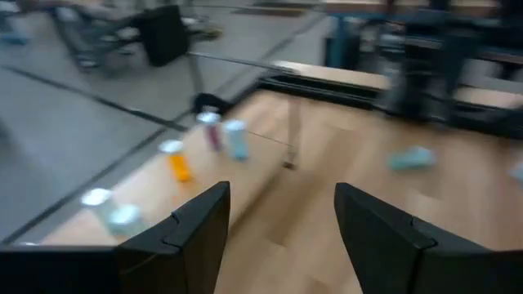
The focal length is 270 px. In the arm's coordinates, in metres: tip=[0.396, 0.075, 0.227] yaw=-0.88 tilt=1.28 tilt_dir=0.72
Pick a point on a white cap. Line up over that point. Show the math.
White cap: pixel (99, 195)
Going straight down, the gripper lands: below the picture
Gap right in the picture ~ -0.215 m
Gap up in the picture ~ 0.137 m
Picture right, in the arm's axes = (cos(yaw), sin(yaw)) = (cos(-0.88), sin(-0.88)) = (0.637, -0.771)
Picture up, in the arm's axes = (-sin(yaw), cos(yaw)) = (0.771, 0.637)
Move = gap right * picture right + gap up * picture up = -0.215 * (0.637, -0.771) + 0.137 * (0.771, 0.637) = (-0.031, 0.253) m
Goal = tip + move = (0.396, 0.075) + (-0.031, 0.253) = (0.365, 0.328) m
Length of the move = sqrt((-0.031)**2 + 0.253**2) = 0.255 m
Lined up before moving (within 0.02 m)? 0.255 >= 0.02, so no
